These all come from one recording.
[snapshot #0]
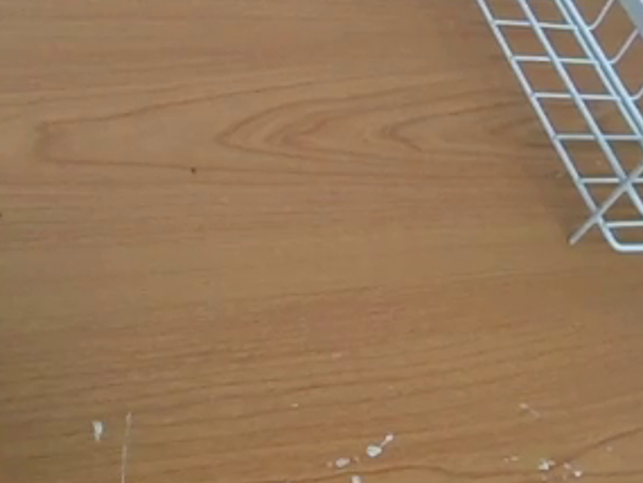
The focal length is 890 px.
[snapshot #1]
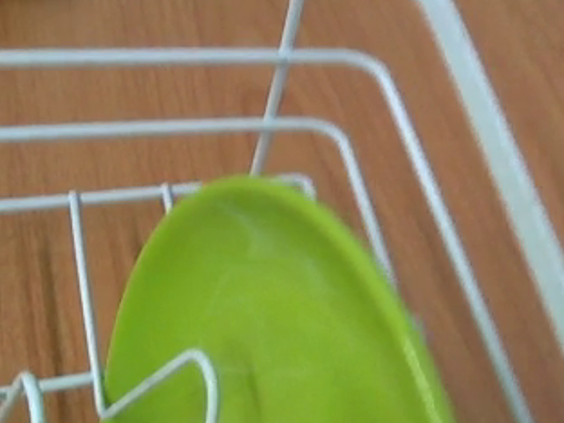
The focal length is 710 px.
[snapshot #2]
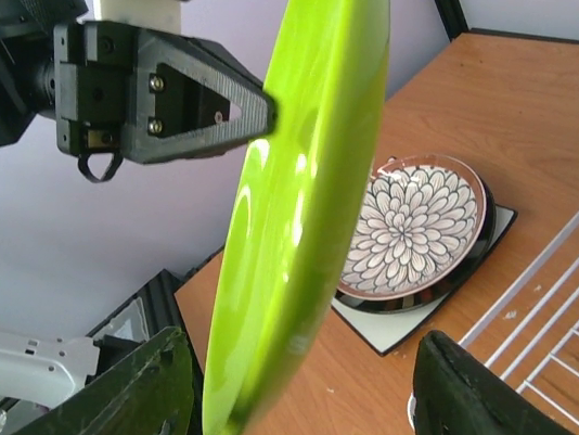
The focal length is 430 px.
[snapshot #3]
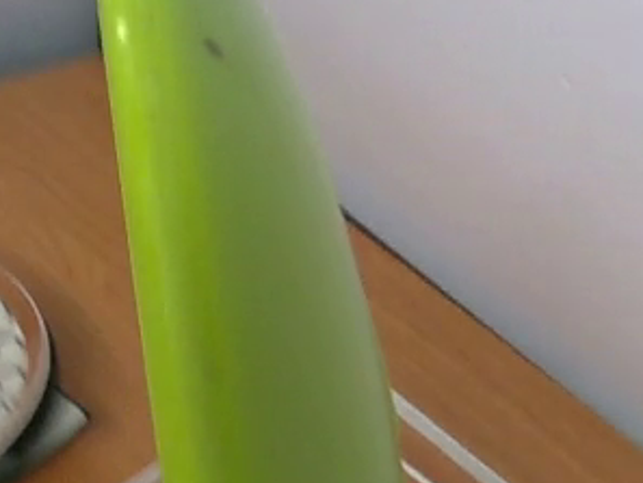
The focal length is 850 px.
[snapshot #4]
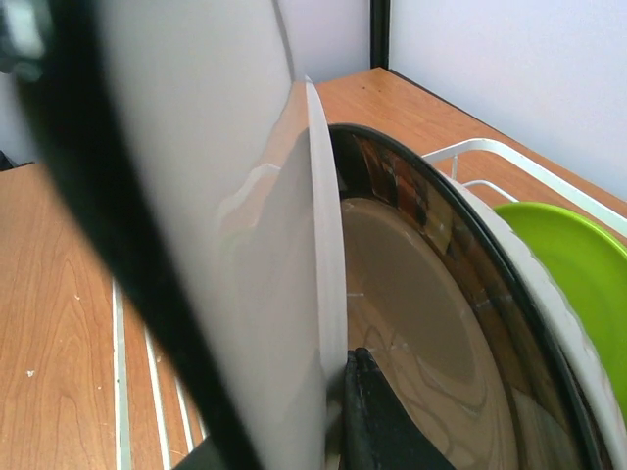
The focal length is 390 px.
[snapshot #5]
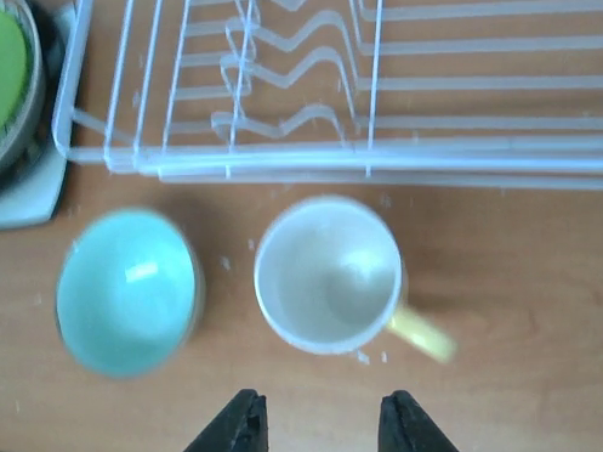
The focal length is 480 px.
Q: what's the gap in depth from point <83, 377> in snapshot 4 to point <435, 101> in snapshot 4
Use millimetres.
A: 305 mm
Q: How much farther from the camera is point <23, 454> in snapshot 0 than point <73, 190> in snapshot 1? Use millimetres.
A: 53 mm
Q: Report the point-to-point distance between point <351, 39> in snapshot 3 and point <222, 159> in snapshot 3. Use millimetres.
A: 625 mm
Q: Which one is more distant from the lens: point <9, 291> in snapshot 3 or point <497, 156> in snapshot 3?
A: point <497, 156> in snapshot 3
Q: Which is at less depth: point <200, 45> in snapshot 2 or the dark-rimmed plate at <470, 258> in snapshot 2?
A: point <200, 45> in snapshot 2
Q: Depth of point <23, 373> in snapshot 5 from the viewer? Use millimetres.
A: 417 mm
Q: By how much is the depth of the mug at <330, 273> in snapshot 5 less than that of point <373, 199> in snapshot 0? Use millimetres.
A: 115 mm
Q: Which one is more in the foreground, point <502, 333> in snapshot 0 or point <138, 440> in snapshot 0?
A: point <138, 440> in snapshot 0
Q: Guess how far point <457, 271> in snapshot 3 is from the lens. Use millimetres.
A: 664 mm
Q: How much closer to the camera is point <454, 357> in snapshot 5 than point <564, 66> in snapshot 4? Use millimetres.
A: 126 mm
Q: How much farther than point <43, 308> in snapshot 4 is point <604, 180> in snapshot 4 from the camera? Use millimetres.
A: 60 mm
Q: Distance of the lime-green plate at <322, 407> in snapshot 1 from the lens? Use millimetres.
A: 129 mm
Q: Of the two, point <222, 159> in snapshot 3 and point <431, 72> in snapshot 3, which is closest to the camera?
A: point <222, 159> in snapshot 3
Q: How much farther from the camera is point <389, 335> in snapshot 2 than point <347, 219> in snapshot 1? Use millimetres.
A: 162 mm
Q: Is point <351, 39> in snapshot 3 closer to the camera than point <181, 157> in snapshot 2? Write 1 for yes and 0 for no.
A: 0
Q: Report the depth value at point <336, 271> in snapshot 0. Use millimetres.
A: 421 mm
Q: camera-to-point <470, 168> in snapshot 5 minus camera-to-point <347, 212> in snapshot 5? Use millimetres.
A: 80 mm
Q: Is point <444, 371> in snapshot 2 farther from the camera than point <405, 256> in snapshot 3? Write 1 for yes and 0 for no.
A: 0
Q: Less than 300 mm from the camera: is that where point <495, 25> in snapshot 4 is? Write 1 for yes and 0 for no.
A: 0
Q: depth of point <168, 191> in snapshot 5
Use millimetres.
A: 412 mm
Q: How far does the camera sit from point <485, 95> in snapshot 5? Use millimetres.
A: 347 mm
